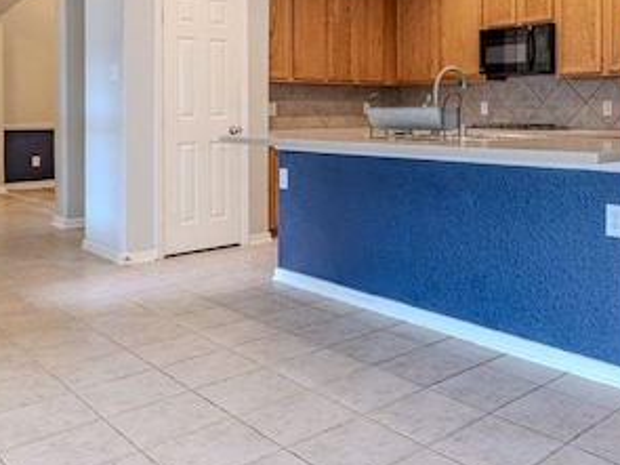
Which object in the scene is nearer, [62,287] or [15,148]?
[62,287]

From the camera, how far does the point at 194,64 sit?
18.3 feet

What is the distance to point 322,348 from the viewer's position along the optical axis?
3.34m

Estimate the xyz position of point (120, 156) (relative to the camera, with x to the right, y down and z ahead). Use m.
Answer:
(-1.32, -0.55, 5.45)

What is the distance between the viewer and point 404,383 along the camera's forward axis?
2844mm

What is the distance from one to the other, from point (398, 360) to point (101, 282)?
243 centimetres

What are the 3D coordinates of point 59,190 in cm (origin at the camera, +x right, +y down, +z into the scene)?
(-230, -42, 730)

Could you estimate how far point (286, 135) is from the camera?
167 inches

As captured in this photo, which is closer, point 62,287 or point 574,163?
point 574,163

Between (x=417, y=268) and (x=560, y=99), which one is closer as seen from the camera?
(x=417, y=268)

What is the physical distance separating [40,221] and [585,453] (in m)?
6.61

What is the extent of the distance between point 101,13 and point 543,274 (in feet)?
13.4

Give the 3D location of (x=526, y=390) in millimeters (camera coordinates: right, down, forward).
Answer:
(836, 611, 2695)

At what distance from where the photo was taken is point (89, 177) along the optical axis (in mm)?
6040

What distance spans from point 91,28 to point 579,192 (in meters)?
4.35

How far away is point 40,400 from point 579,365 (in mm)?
2061

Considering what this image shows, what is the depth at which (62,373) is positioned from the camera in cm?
321

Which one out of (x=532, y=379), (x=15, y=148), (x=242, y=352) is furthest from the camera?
(x=15, y=148)

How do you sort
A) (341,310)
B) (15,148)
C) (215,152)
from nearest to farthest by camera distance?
(341,310), (215,152), (15,148)

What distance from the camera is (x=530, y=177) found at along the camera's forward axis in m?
2.92

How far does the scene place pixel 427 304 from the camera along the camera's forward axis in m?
3.55

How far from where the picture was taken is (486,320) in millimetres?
3217

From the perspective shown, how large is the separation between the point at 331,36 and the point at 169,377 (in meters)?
4.39
